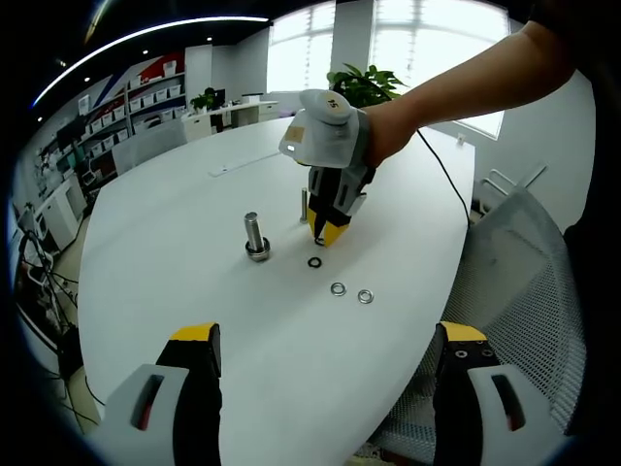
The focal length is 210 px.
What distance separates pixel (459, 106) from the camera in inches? approx. 6.5 inches
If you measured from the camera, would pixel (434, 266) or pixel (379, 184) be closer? pixel (434, 266)
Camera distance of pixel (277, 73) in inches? approx. 117.3 inches
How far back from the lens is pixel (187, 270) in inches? approx. 9.9 inches
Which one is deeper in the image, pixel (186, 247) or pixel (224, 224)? pixel (224, 224)
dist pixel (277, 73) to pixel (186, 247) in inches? approx. 166.4 inches
